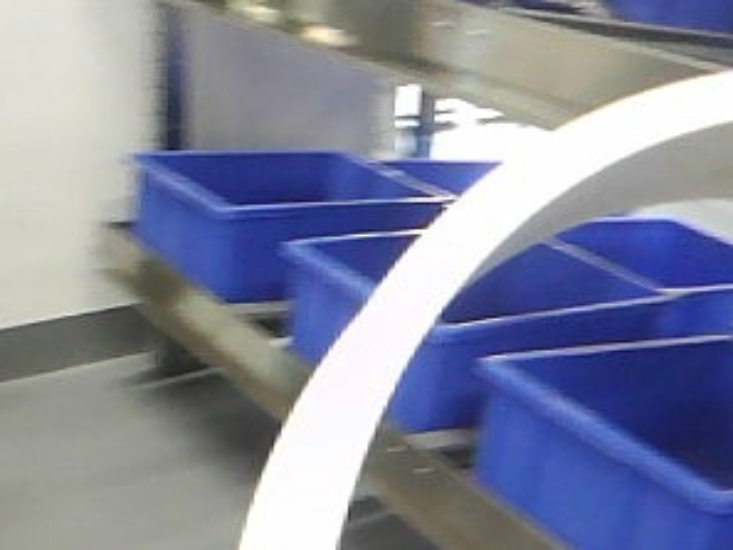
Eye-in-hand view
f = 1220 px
straight-line distance the surface at (x=539, y=452) to the surface at (x=90, y=383): 1.41 meters
Euclidean the surface at (x=181, y=489)–the surface at (x=670, y=102): 2.05 meters
the surface at (x=539, y=452) depth value: 1.25 meters
